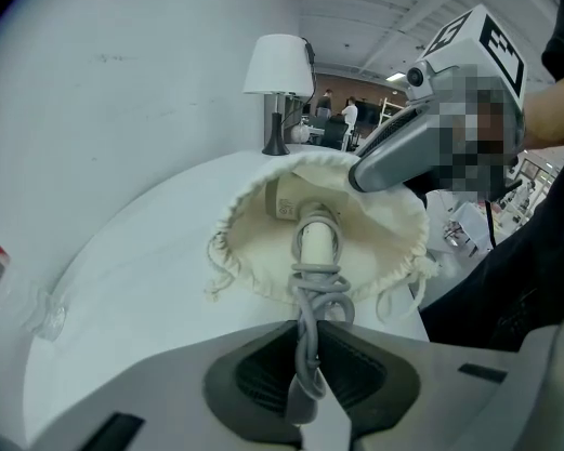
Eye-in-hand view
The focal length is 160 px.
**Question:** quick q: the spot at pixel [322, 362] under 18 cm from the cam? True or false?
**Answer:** true

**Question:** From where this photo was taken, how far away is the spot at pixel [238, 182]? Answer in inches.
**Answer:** 14.7 in

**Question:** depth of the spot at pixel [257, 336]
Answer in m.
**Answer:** 0.080 m

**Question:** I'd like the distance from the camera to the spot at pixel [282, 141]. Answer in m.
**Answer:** 0.542 m

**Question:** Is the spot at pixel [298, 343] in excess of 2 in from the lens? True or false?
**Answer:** true

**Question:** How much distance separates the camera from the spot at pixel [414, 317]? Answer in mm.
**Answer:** 129 mm

